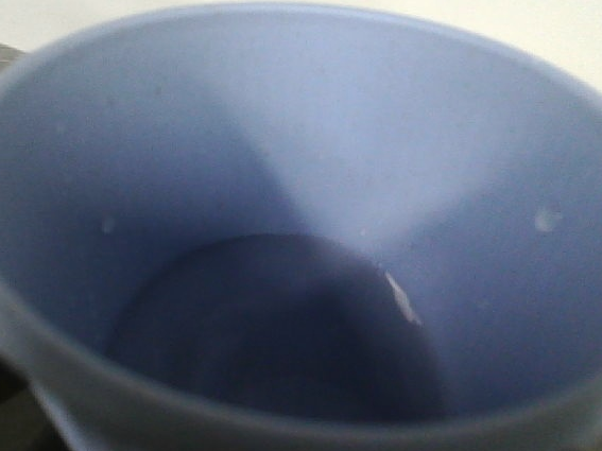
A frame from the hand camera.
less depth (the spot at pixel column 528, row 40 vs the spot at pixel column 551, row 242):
spot at pixel column 551, row 242
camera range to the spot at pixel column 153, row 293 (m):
0.11
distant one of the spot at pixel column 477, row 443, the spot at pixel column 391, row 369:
spot at pixel column 391, row 369
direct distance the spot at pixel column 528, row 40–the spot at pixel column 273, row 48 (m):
0.30
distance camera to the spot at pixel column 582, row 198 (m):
0.09
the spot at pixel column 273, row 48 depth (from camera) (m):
0.10
